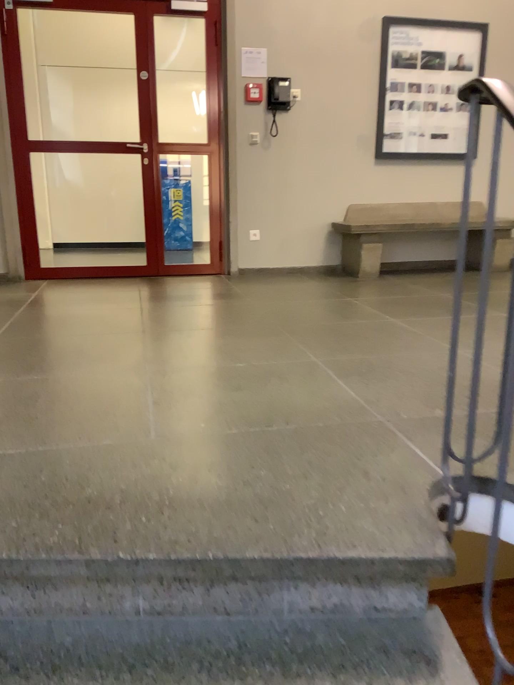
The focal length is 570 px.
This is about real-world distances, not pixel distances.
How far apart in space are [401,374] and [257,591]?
124 cm

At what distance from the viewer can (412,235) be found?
4.62 m

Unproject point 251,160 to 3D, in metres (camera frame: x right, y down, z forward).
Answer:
(-0.04, -1.49, 4.86)

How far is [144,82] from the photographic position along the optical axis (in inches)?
179

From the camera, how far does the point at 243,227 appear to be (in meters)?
4.91

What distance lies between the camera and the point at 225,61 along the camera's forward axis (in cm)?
460

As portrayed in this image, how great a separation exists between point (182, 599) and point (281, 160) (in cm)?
424

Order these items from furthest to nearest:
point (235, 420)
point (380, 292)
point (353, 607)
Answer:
point (380, 292)
point (235, 420)
point (353, 607)

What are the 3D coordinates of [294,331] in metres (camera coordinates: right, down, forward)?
(0.20, -0.02, 2.92)

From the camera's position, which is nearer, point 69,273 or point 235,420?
point 235,420

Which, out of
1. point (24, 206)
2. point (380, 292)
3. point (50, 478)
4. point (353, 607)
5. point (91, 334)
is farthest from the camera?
point (24, 206)

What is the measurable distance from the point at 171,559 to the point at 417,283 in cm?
363

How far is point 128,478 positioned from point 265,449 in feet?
1.27

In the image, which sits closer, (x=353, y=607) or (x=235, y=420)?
(x=353, y=607)

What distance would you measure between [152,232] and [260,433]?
350cm

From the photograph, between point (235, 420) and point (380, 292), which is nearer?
point (235, 420)

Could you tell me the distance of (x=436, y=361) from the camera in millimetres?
2395

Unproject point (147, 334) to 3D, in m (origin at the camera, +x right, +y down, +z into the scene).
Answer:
(-0.55, 0.00, 2.88)

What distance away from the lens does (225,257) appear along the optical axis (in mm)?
4906

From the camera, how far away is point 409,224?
15.6 feet

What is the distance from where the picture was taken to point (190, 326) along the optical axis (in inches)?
119

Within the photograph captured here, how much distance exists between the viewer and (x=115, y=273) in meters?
4.87

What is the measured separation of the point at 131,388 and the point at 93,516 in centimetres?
85
